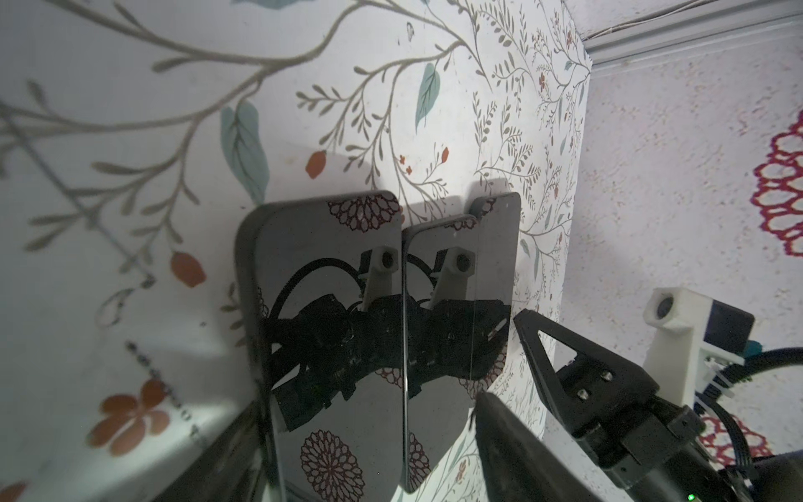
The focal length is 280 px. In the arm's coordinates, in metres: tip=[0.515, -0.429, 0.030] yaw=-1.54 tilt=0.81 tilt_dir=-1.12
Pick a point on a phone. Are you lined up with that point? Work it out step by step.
Phone: pixel (331, 325)
Going straight down, the gripper lands at: (347, 390)
Offset right in the image: about -0.006 m
Offset up in the image: about 0.026 m
Image right, in the arm's axes = (cos(yaw), sin(yaw)) = (cos(-1.54), sin(-1.54)) = (0.031, -1.000)
Image up, in the arm's axes = (-sin(yaw), cos(yaw)) = (1.000, 0.031)
Move = offset right * image right + offset up * image up = -0.006 * (0.031, -1.000) + 0.026 * (1.000, 0.031) = (0.026, 0.007) m
Target = tip + move = (0.515, -0.429) + (0.026, 0.007) = (0.541, -0.422) m
Distance to move = sqrt(0.026^2 + 0.007^2) = 0.027 m
Lined up (within 0.02 m)? 0.027 >= 0.02, so no
